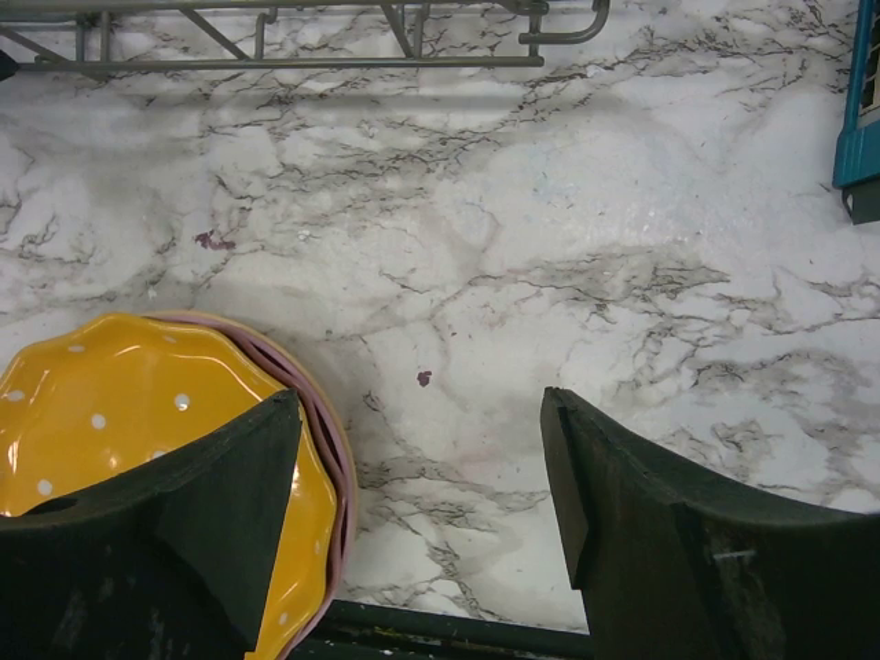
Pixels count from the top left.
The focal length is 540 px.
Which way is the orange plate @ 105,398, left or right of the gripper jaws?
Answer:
Confirmed: left.
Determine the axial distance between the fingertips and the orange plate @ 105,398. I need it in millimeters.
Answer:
About 71 millimeters along the axis.
